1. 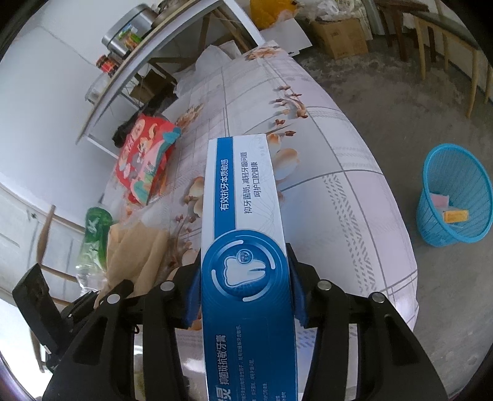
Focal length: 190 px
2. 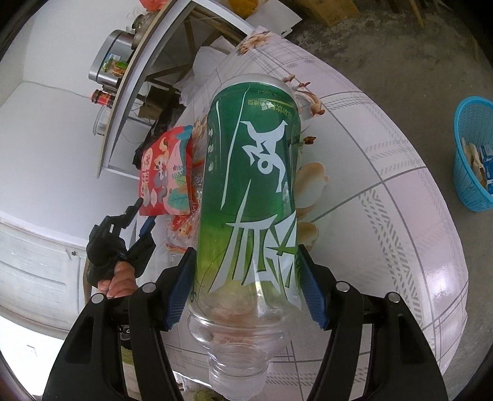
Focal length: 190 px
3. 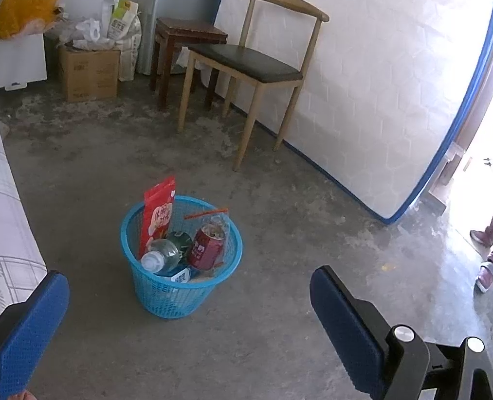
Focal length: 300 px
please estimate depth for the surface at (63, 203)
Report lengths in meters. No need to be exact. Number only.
0.83
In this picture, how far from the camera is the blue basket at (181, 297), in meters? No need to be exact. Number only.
0.58
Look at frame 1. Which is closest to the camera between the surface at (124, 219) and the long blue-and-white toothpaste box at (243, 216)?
long blue-and-white toothpaste box at (243, 216)
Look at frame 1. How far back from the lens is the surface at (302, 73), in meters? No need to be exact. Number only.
0.25
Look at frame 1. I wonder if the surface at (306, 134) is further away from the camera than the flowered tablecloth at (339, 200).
Yes.
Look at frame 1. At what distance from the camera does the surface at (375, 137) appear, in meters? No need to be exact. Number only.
0.60
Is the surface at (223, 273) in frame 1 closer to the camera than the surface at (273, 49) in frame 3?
Yes.
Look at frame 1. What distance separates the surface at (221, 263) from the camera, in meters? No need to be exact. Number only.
0.10
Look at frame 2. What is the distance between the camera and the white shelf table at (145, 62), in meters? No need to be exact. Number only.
0.50
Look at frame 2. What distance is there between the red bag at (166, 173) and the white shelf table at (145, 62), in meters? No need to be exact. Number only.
0.61
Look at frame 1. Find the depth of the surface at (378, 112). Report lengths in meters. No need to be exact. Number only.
0.62
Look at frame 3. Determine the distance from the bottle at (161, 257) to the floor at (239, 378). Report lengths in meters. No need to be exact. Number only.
0.36
